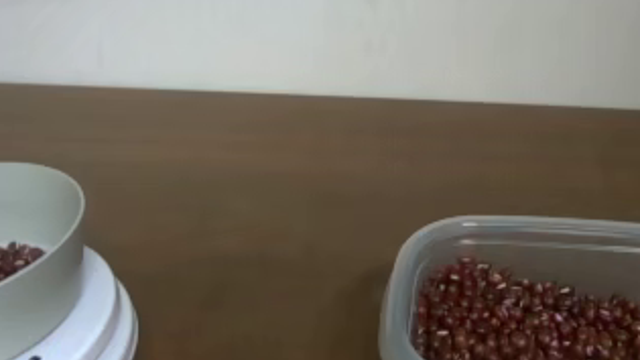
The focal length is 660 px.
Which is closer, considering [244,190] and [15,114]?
[244,190]

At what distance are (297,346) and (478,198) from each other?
185mm

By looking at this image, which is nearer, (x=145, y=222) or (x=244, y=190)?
(x=145, y=222)

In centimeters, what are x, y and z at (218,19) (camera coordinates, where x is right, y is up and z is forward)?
(-9.1, 14.9, 62.8)

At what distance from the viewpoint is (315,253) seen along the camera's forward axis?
0.42 m

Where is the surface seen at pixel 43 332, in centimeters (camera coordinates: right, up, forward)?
(-11.8, -6.6, 30.4)

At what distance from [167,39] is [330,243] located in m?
0.32

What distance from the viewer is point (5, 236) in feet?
1.20

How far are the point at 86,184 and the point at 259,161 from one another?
127mm

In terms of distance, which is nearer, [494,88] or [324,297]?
[324,297]

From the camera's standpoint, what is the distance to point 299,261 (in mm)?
417

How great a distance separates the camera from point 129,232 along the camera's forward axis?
0.46 metres

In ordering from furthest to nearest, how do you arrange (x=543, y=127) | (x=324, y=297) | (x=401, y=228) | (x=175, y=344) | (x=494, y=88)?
(x=494, y=88) → (x=543, y=127) → (x=401, y=228) → (x=324, y=297) → (x=175, y=344)

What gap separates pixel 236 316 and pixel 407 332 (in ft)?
0.49

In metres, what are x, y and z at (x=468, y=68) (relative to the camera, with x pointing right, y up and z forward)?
(0.138, 0.104, 0.598)

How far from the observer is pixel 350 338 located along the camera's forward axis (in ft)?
1.16

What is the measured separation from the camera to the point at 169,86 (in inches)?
26.47

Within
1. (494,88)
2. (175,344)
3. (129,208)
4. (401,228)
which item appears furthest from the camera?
(494,88)

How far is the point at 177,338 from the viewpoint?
36.5 centimetres

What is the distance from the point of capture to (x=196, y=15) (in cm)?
63.0

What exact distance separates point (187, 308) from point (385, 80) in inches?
12.53

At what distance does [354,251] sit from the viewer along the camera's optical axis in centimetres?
42.2

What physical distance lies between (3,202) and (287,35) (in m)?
0.33
